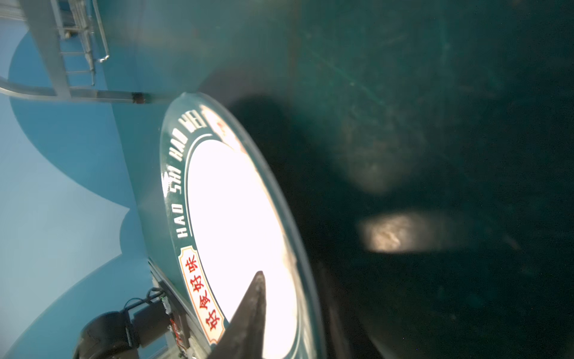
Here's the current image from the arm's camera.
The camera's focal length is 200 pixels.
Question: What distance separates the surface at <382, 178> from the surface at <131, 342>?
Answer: That's roughly 51.5 cm.

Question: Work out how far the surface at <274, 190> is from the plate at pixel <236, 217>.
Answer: roughly 7.1 cm

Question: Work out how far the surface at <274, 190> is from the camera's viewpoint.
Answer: It's roughly 7.2 cm from the lens.

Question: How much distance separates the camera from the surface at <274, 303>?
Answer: That's 11.3 cm.

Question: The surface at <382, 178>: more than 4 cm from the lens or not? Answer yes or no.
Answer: Yes.

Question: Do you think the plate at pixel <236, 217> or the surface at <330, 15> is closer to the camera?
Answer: The surface at <330, 15> is nearer.

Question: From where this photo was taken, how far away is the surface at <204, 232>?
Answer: Somewhere near 17.2 cm.

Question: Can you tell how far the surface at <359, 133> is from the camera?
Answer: 7.1 cm.

